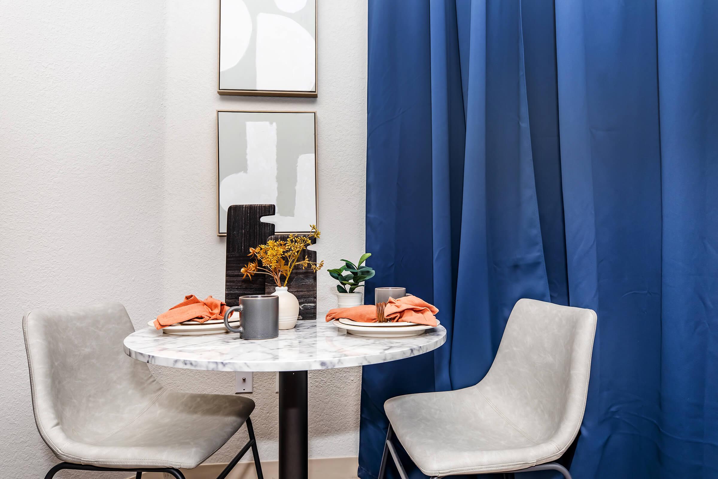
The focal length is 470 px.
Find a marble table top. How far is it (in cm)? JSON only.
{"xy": [277, 349], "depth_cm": 105.8}
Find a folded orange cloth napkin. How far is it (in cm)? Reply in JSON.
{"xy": [390, 312], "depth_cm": 123.2}
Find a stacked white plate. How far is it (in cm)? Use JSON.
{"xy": [381, 328], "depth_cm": 117.4}
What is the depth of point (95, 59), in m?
1.75
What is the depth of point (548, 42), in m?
1.65
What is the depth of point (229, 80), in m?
1.94
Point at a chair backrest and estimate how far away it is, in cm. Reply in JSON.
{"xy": [543, 370], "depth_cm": 135.9}
